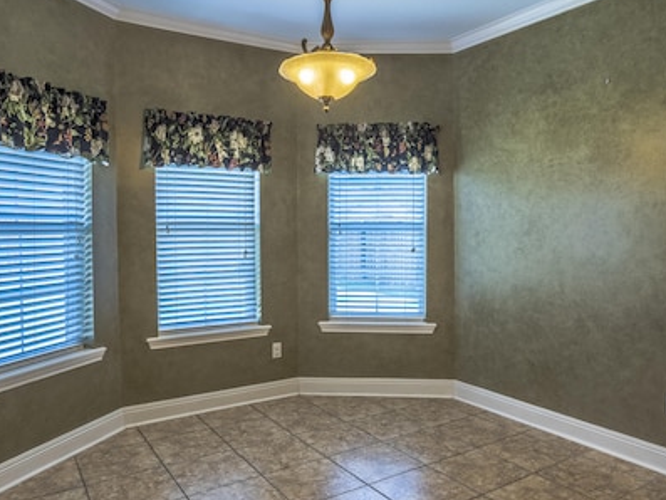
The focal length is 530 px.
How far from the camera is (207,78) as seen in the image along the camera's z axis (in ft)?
12.5

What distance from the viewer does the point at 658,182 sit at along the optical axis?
2872mm

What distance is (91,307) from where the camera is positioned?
3.37 m

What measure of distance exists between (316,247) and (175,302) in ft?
3.78

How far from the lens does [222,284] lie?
13.0 feet

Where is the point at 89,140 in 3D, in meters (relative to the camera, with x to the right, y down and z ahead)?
(-1.46, -0.66, 3.19)

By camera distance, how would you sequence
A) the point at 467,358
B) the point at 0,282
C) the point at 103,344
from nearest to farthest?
the point at 0,282 → the point at 103,344 → the point at 467,358

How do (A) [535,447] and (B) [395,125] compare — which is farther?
(B) [395,125]

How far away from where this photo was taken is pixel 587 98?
321 centimetres

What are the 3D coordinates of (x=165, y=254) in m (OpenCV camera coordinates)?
(-1.18, 0.03, 3.73)

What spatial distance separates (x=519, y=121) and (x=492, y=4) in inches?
30.9

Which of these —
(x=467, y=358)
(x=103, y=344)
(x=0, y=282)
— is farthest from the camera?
(x=467, y=358)

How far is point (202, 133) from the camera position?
3714 mm

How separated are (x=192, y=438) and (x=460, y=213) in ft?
8.25

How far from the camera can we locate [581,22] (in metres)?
3.25

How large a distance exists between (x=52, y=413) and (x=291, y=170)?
2.31 meters

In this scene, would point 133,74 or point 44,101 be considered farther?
point 133,74

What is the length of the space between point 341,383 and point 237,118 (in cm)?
221

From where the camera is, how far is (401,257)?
4.18 m

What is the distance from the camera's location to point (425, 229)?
4.14 m

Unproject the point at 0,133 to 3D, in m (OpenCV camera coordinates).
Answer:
(-1.68, -0.59, 2.68)

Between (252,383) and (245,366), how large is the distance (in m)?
0.15

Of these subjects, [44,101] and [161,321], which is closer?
[44,101]
